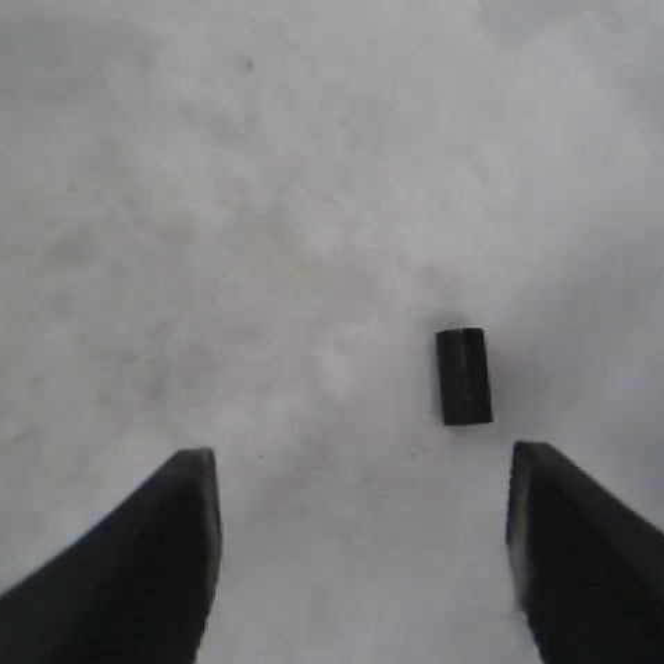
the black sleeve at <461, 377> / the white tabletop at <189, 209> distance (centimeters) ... 12
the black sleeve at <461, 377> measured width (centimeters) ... 2
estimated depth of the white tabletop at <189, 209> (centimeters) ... 25
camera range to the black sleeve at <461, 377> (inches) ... 10
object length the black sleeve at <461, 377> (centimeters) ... 4
